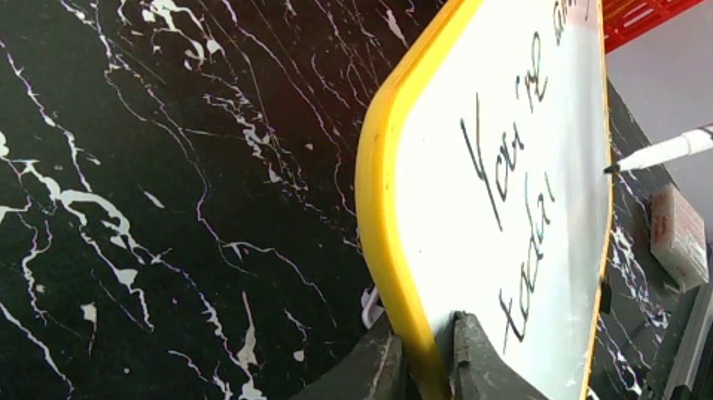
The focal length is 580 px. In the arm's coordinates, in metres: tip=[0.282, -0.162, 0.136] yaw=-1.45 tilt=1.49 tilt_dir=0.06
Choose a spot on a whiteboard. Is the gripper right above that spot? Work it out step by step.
Whiteboard: at (484, 189)
Where the gripper would land: (424, 328)
Error right in the picture ≈ 0.008 m
Error up in the picture ≈ 0.041 m
Picture right, in the arm's axes = (cos(yaw), sin(yaw)) = (cos(-1.45), sin(-1.45)) = (0.121, -0.993)
Picture up, in the arm's axes = (-sin(yaw), cos(yaw)) = (0.993, 0.121)
Move = error right × picture right + error up × picture up = 0.008 × (0.121, -0.993) + 0.041 × (0.993, 0.121) = (0.042, -0.003) m
Target = tip + move = (0.282, -0.162) + (0.042, -0.003) = (0.324, -0.165) m
Distance to move = √(0.042² + (-0.003)²) = 0.042 m
Lined up (within 0.02 m)? 0.042 ≥ 0.02, so no
